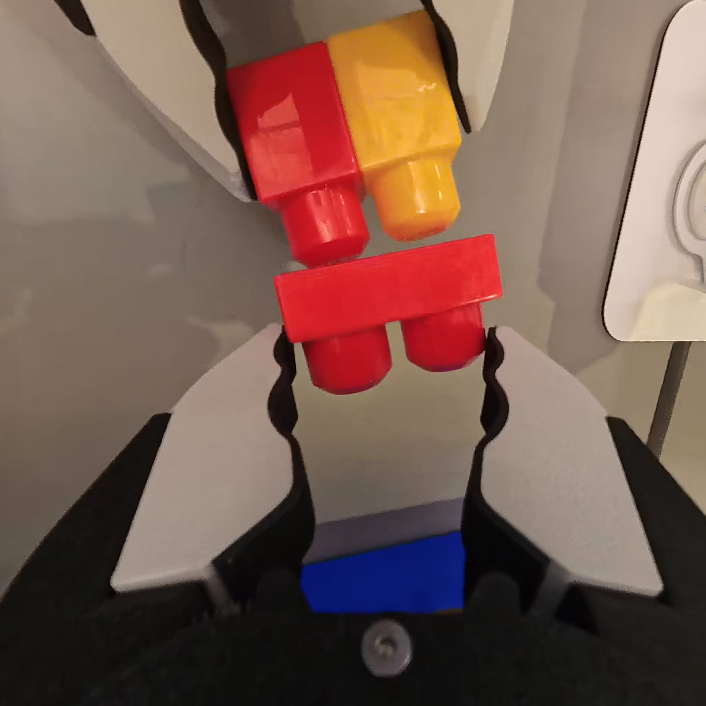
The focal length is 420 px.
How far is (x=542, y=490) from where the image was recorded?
70mm

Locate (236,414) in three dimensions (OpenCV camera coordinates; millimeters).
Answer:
(-24, 14, 92)

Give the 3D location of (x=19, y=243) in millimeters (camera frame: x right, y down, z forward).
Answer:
(-140, -46, 193)

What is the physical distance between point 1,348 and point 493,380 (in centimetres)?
21.5

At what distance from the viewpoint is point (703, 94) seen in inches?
10.70

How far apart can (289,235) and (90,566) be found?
101 millimetres

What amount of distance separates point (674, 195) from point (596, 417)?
0.304m

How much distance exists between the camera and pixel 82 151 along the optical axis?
191mm

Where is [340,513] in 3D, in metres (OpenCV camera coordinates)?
(-0.006, 0.108, 0.278)

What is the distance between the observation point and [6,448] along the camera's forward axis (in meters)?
0.212

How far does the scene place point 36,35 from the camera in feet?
0.584

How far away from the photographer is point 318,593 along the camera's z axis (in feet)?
0.832

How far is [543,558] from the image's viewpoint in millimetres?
60

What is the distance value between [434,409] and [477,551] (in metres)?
0.209

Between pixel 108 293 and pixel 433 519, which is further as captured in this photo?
pixel 433 519

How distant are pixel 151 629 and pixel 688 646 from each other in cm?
6.9

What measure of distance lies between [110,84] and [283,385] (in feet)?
0.557

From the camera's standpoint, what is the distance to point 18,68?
0.588ft

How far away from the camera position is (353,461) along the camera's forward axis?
0.270 metres
